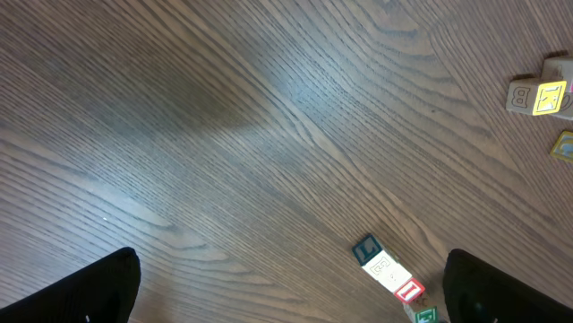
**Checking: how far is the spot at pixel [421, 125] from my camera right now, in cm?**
29

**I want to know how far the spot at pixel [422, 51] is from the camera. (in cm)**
26

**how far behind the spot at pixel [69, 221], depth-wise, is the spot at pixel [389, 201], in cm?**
6

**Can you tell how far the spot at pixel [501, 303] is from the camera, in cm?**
7

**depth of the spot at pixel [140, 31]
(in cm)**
22

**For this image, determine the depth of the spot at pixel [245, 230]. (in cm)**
30

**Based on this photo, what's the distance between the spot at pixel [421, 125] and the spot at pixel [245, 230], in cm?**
21

